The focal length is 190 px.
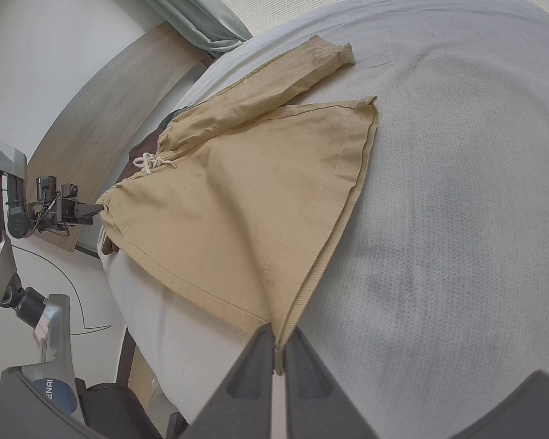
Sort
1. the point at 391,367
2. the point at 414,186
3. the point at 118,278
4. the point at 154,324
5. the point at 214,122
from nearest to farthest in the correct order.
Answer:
the point at 391,367 < the point at 414,186 < the point at 154,324 < the point at 214,122 < the point at 118,278

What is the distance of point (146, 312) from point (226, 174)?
9.16 inches

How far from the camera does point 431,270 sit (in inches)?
3.36

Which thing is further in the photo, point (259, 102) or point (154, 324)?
point (259, 102)

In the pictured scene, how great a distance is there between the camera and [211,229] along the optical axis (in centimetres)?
19.0

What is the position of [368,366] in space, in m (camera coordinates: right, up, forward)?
(0.053, -0.083, 0.082)

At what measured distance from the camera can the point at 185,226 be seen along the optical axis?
20.8cm

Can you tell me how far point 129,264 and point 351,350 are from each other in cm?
42.9

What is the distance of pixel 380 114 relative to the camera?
151 mm

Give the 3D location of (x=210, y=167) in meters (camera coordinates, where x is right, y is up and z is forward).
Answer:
(-0.083, 0.068, 0.234)

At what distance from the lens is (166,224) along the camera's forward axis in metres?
0.222

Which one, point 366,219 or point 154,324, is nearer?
point 366,219

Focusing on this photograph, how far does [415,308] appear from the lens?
82 millimetres

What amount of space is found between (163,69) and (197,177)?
1.185 metres

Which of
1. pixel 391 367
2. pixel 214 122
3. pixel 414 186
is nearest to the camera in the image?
pixel 391 367

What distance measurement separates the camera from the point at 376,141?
141 millimetres

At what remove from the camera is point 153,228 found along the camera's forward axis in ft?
0.736

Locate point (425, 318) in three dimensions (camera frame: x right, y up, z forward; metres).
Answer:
(0.082, -0.053, 0.077)

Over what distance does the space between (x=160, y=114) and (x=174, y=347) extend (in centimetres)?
121.4

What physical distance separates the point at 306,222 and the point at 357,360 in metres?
0.093

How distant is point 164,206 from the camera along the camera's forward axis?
0.793 ft

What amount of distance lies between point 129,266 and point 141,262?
0.207m

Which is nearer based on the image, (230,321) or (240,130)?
(230,321)
